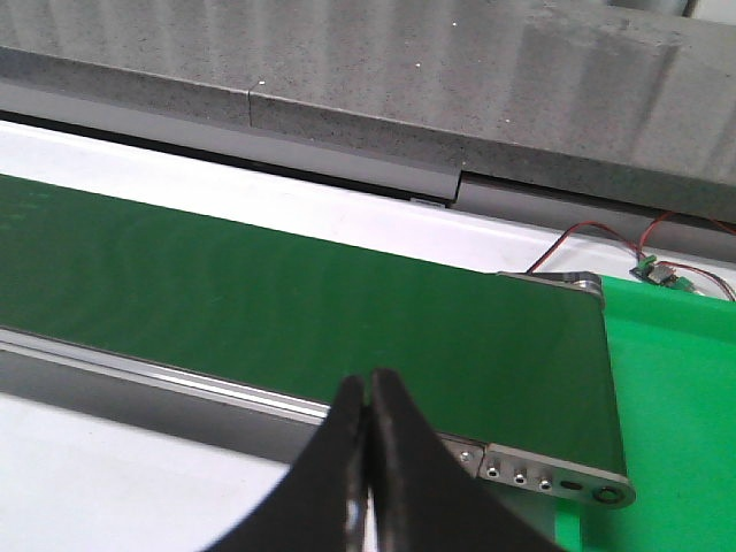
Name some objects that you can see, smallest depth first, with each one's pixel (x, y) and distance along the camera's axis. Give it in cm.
1. dark green panel: [507, 361], 36.2 cm
2. green connector with wires: [649, 270], 54.2 cm
3. gray stone slab: [604, 101], 64.5 cm

